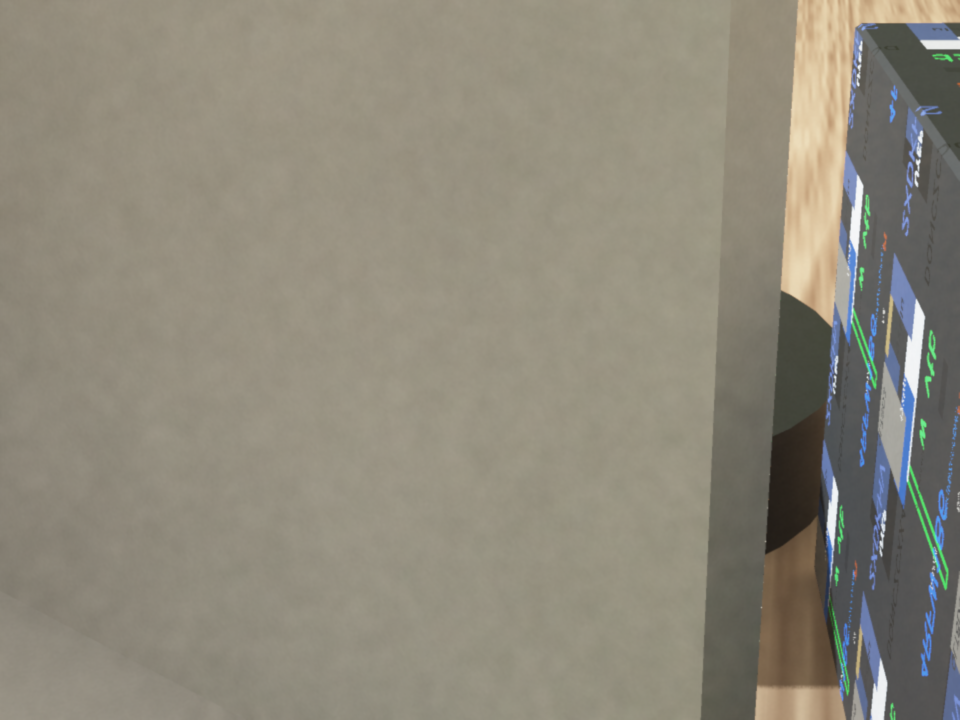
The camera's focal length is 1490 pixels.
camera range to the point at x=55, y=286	20.4 centimeters
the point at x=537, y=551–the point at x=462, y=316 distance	2.7 centimeters
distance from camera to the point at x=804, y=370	28.7 centimeters
